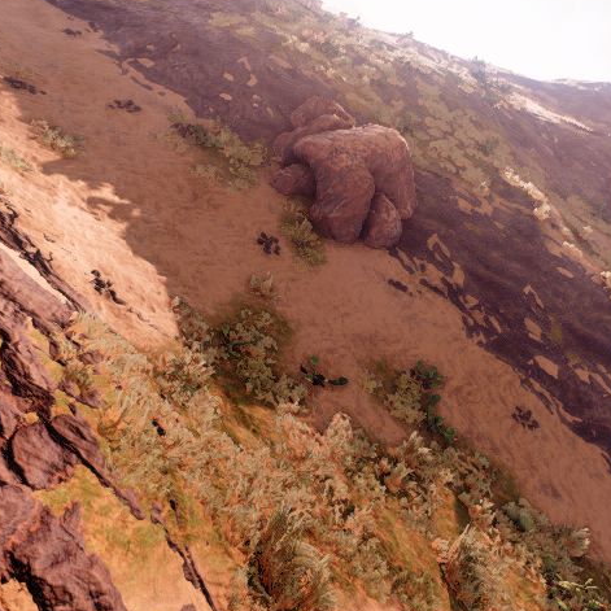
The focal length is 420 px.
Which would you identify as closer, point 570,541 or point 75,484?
point 75,484

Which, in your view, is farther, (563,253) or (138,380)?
(563,253)

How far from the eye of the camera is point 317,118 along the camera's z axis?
12.4 m

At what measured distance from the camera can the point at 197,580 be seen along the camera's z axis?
9.82 feet

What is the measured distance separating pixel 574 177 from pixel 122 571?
2504 centimetres

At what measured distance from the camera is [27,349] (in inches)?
127

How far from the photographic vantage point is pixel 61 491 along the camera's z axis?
2.56 m

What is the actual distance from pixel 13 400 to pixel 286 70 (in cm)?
1533

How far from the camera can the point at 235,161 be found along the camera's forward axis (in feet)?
37.5

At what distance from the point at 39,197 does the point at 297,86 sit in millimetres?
11061

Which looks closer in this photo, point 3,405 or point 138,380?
point 3,405

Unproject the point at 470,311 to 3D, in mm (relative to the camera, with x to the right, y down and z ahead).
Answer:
(4372, 126, 10959)

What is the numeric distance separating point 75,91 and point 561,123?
25.3 meters

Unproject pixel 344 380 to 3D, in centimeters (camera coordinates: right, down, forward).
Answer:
(61, 113, 652)

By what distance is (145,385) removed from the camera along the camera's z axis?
4013mm

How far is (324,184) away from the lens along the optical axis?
1071 cm

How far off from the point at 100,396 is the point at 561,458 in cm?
932

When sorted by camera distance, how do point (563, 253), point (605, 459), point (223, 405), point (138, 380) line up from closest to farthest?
point (138, 380) < point (223, 405) < point (605, 459) < point (563, 253)

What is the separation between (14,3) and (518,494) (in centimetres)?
2053

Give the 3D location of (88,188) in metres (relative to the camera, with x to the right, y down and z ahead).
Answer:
(-3.96, -2.17, 7.52)

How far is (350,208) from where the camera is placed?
10632mm

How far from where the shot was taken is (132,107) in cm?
1142

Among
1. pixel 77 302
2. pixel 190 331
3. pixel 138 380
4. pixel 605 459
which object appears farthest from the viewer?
pixel 605 459
